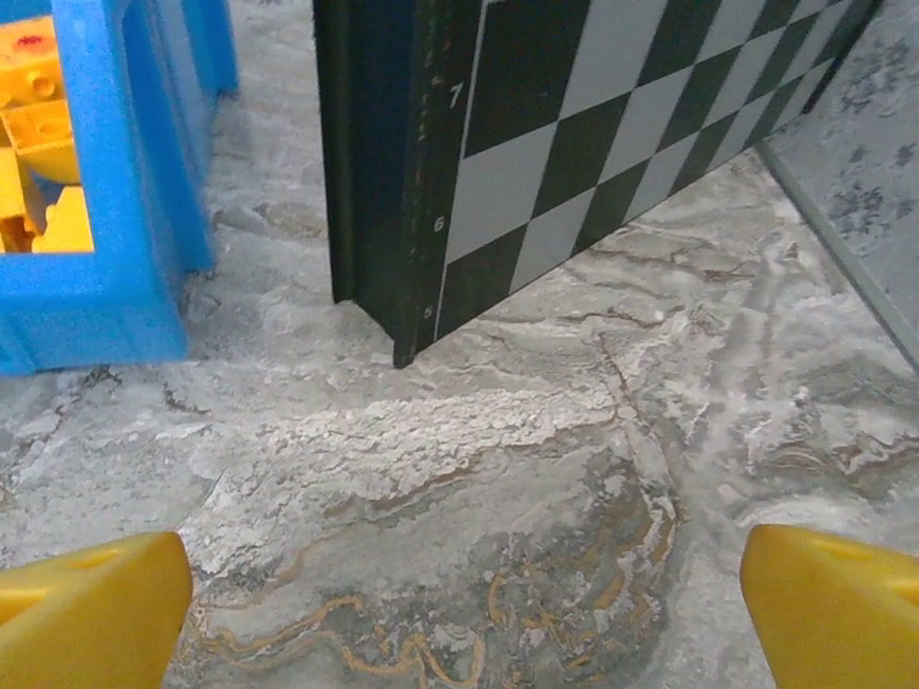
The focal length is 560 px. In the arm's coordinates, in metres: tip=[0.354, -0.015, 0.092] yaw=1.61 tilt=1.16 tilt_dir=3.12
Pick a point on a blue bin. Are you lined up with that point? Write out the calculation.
Blue bin: at (148, 65)
Where the gripper would land if lowered vertically: (435, 658)
Gap right in the image ≈ -0.090 m
Gap up in the image ≈ 0.129 m
Image right, in the arm's axes = (cos(yaw), sin(yaw)) = (cos(1.61), sin(1.61)) = (-0.039, 0.999)
Image up, in the arm's axes = (-sin(yaw), cos(yaw)) = (-0.999, -0.039)
Move = gap right · image right + gap up · image up = -0.090 · (-0.039, 0.999) + 0.129 · (-0.999, -0.039) = (-0.125, -0.095) m
Goal = tip + move = (0.354, -0.015) + (-0.125, -0.095) = (0.229, -0.110) m
Length of the move = √((-0.125)² + (-0.095)²) = 0.157 m
Lined up (within 0.02 m)? 0.157 ≥ 0.02, so no
